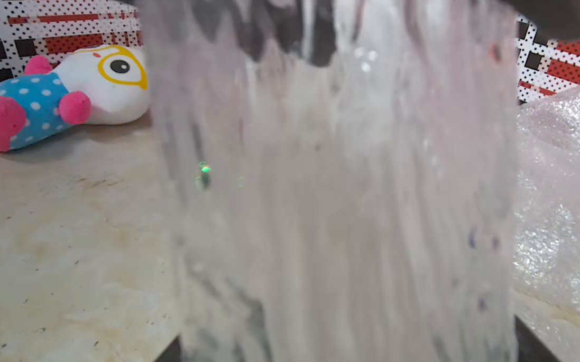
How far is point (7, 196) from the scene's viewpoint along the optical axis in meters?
0.389

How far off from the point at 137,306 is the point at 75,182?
0.580 feet

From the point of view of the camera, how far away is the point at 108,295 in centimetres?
30.5

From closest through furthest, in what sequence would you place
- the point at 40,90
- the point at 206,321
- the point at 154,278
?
the point at 206,321
the point at 154,278
the point at 40,90

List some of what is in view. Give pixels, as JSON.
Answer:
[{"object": "glass vase", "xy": [333, 193]}]

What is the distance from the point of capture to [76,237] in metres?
0.351

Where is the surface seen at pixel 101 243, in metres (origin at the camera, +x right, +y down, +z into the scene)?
(-0.158, 0.048, 0.346)

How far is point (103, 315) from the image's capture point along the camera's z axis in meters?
0.291

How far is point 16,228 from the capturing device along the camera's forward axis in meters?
0.356

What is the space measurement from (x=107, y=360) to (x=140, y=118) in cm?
33.5

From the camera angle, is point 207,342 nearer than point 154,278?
Yes

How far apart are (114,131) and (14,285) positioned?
230 mm

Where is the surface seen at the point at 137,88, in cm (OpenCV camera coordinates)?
(-18.3, -10.9, 46.8)

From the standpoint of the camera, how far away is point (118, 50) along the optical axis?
1.575 feet

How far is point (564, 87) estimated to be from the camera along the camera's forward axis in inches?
16.80

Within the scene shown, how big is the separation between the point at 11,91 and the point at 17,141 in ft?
0.160

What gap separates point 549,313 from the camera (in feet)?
0.962
